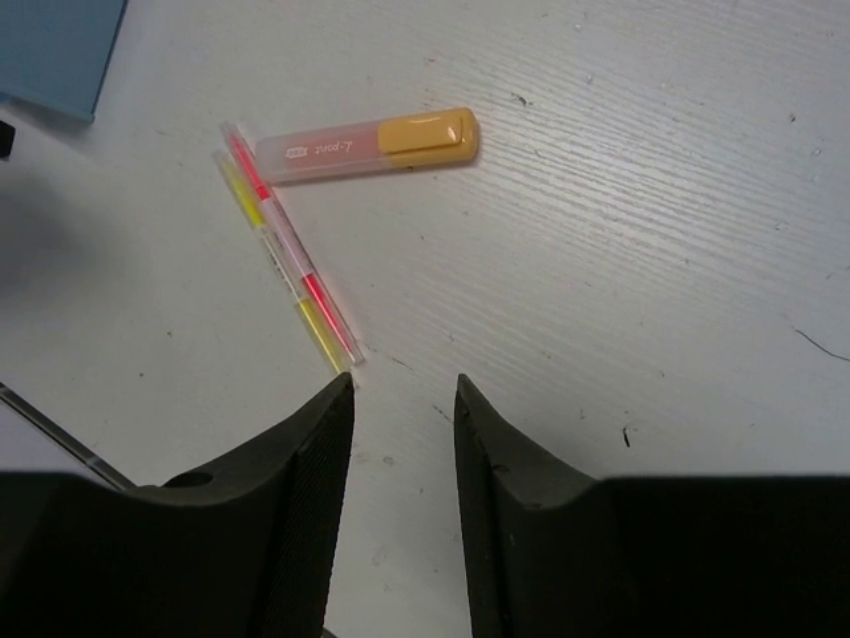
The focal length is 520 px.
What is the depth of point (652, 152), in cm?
22.2
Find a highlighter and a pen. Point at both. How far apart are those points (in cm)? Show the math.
Highlighter: pixel (444, 136), depth ≈ 23.7 cm
Pen: pixel (314, 322), depth ≈ 27.5 cm
Offset in the image plane ≈ 10.8 cm
Depth offset = 27.5 - 23.7 = 3.8 cm
Total distance = √(offset in the image plane² + depth offset²) = √(10.8² + 3.8²) = 11.4 cm
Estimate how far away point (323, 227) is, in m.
0.276
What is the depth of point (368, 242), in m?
0.267
